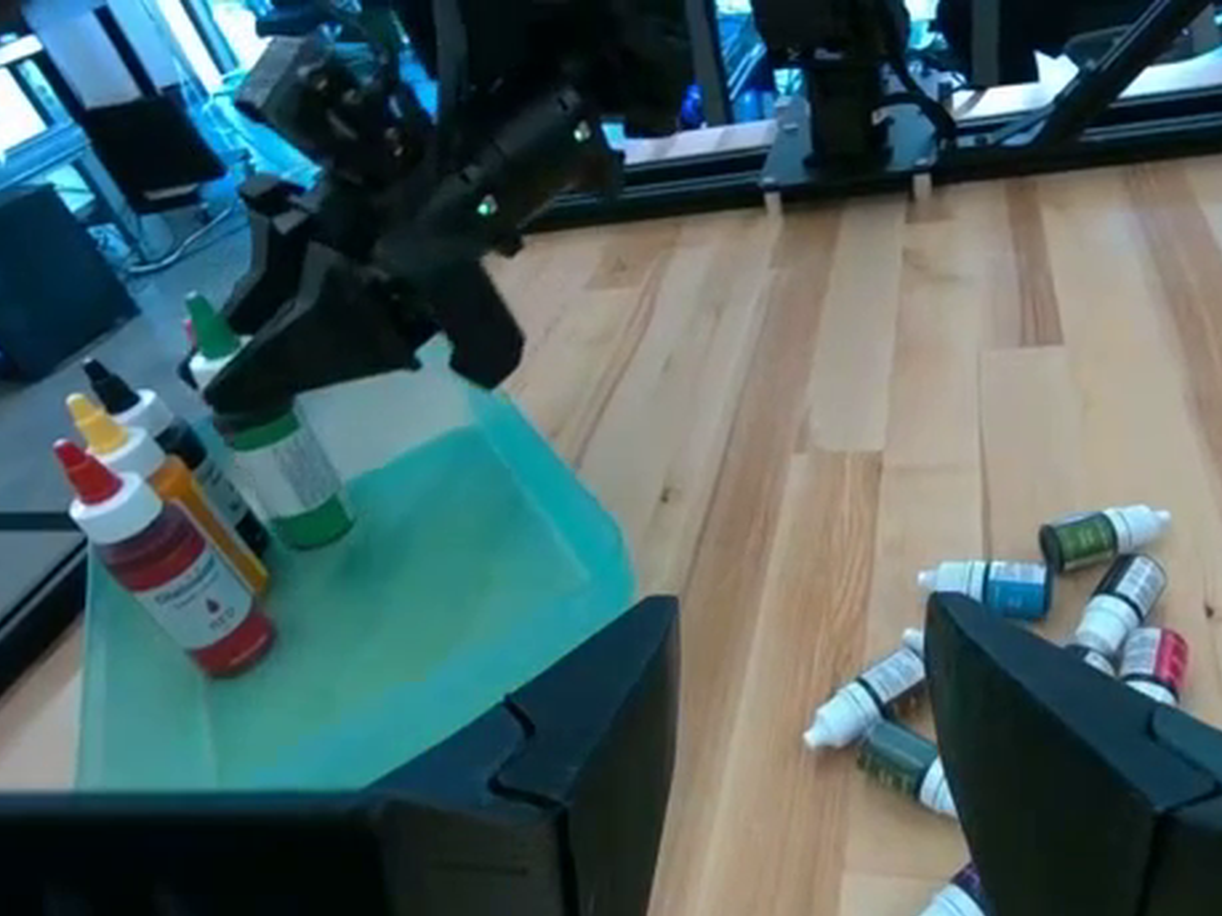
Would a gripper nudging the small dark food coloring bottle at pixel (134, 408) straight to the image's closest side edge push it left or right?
Left.
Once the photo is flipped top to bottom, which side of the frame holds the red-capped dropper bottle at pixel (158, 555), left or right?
Left.
